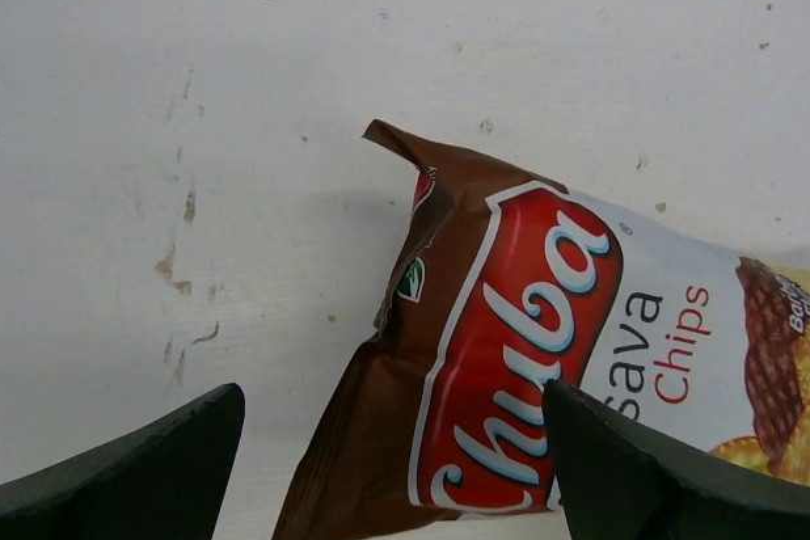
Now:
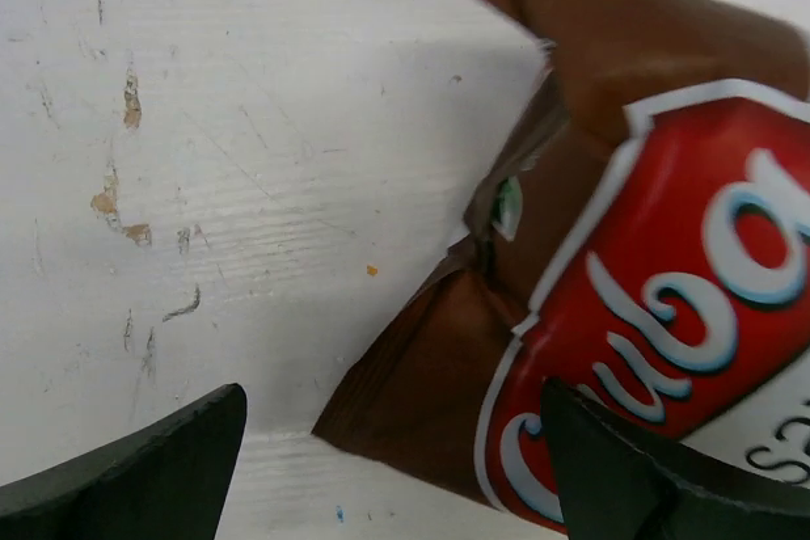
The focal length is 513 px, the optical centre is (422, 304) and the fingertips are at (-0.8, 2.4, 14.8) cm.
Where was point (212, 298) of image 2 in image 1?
[226, 330]
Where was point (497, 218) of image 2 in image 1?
[404, 291]
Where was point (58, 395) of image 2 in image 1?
[114, 391]
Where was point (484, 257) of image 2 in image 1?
[392, 329]
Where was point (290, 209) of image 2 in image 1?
[281, 276]
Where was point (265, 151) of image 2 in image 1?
[269, 240]
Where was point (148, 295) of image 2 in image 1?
[184, 327]
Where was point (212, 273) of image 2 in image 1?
[228, 314]
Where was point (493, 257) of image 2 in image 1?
[401, 324]
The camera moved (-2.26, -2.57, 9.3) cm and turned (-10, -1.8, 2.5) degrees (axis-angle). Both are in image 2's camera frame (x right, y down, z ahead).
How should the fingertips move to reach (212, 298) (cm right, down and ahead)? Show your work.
Same point in image 1: (226, 330)
Lens distortion: small
With the camera's turn undone = (226, 330) rotated by (10, 1.8, -2.5) degrees = (243, 249)
Parallax in y = 249 - 298 = -49 px
Pixels from centre = 249 - 304 = -55 px
Depth = (focal length · move down - pixels from centre · move ahead) / parallax = (513 · (-2.57) - (-55) · 9.3) / (-49) = (-1318.41 - (-511.5)) / (-49) = -806.91 / (-49) = 16.5 cm
Right of the camera = (x - centre x) · depth / focal length = (212 - 422) · 16.5 / 513 = -6.8 cm
Down from the camera = (y - centre y) · depth / focal length = (298 - 304) · 16.5 / 513 = -0.2 cm
From the fingertips = (right, down, depth) - fingertips = (-6.8, -0.2, 16.5) - (-0.8, 2.4, 14.8) = (-6.0, -2.6, 1.7) cm
Between the fingers? no
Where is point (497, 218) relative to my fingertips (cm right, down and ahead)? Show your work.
Same point in image 1: (404, 291)
Lens distortion: small
With the camera's turn undone = (404, 291) rotated by (10, 1.8, -2.5) degrees = (417, 201)
Parallax in x = 417 - 497 = -80 px
Pixels from centre = 417 - 422 = -5 px
Depth = (focal length · move right - pixels from centre · move ahead) / parallax = (513 · (-2.26) - (-5) · 9.3) / (-80) = (-1159.38 - (-46.5)) / (-80) = -1112.88 / (-80) = 13.9 cm
Right of the camera = (x - centre x) · depth / focal length = (497 - 422) · 13.9 / 513 = 2.0 cm
Down from the camera = (y - centre y) · depth / focal length = (218 - 304) · 13.9 / 513 = -2.3 cm
From the fingertips = (right, down, depth) - fingertips = (2.0, -2.3, 13.9) - (-0.8, 2.4, 14.8) = (2.8, -4.7, -0.9) cm
Between the fingers? no
